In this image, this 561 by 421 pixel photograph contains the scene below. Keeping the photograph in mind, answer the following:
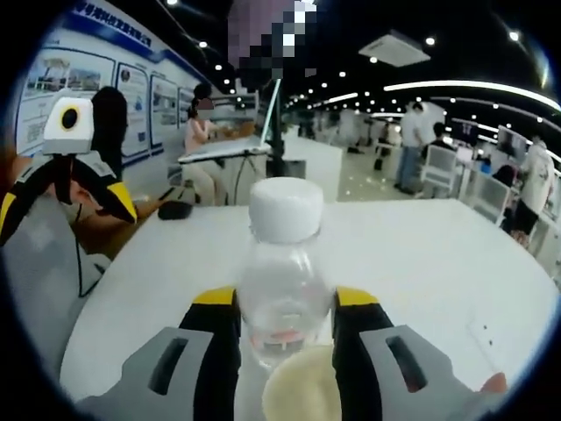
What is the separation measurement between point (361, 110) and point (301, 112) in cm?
165.7

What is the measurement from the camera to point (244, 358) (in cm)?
14.0

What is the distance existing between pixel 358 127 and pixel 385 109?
1.01 m

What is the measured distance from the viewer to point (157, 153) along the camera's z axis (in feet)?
7.19

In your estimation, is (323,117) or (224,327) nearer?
(224,327)

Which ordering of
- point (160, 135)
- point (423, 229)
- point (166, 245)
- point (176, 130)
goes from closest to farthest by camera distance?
point (166, 245) → point (423, 229) → point (160, 135) → point (176, 130)

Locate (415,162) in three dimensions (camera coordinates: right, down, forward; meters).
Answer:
(2.170, -0.729, 2.455)

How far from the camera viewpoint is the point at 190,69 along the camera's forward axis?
2728mm

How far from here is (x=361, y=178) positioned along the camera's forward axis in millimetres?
3624

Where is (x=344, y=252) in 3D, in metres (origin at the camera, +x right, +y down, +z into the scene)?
(0.106, 0.081, 0.313)

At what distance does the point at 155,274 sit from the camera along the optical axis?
231 millimetres

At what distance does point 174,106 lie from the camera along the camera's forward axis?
8.236ft

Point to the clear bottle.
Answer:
(286, 289)

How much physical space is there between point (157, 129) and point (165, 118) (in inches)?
12.60

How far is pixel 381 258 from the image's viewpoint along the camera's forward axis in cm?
29.1

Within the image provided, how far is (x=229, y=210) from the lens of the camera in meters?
0.46

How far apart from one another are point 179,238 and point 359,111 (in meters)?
5.27

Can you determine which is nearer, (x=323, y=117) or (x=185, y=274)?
(x=185, y=274)
